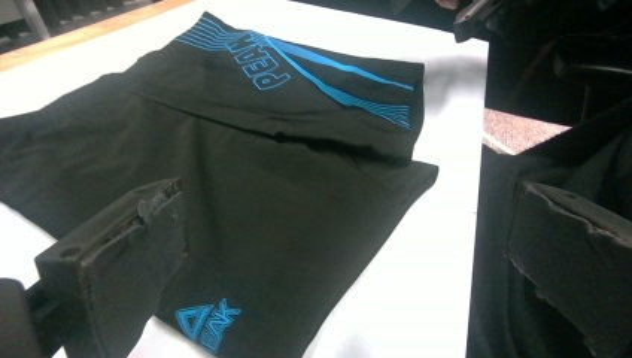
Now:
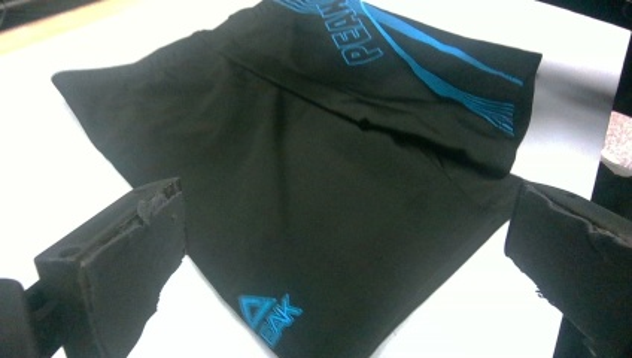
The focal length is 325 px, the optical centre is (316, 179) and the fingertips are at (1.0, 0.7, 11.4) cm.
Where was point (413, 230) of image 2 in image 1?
[337, 221]
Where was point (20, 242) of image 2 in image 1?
out of view
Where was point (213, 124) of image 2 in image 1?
[131, 158]
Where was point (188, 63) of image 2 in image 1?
[98, 105]
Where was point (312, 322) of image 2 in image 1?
[251, 319]
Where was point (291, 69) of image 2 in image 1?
[205, 99]
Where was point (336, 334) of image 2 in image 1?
[276, 325]
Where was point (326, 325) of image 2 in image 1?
[266, 318]
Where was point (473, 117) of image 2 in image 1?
[375, 118]
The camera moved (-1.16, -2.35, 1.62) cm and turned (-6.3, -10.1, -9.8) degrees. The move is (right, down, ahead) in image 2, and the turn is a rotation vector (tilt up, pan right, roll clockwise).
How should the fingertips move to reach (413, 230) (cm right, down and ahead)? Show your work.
Match in image 1: (337, 221)
Lens distortion: small
Corrected for the turn = (337, 221) rotated by (6.3, 10.1, 9.8) degrees = (391, 194)
Parallax in y = 194 - 230 = -36 px
Pixels from centre = 194 - 179 = 15 px
Depth = (focal length × move down - pixels from centre × move ahead) / parallax = (325 × (-2.35) - 15 × 1.62) / (-36) = (-763.75 - 24.3) / (-36) = -788.05 / (-36) = 21.9 cm
Right of the camera = (x - centre x) × depth / focal length = (413 - 316) × 21.9 / 325 = 6.5 cm
Down from the camera = (y - centre y) × depth / focal length = (230 - 179) × 21.9 / 325 = 3.4 cm
From the fingertips = (right, down, depth) - fingertips = (6.5, 3.4, 21.9) - (1.0, 0.7, 11.4) = (5.5, 2.7, 10.5) cm
Between the fingers? no
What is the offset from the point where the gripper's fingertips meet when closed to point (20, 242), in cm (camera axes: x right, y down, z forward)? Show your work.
Match in image 1: out of view, so can't triangulate
Depth by eye ≈ 19.5 cm
Right of the camera ≈ -18.0 cm
Down from the camera ≈ 3.8 cm
From the fingertips = (right, down, depth) - fingertips = (-18.0, 3.8, 19.5) - (1.0, 0.7, 11.4) = (-19.0, 3.1, 8.1) cm
Between the fingers? no
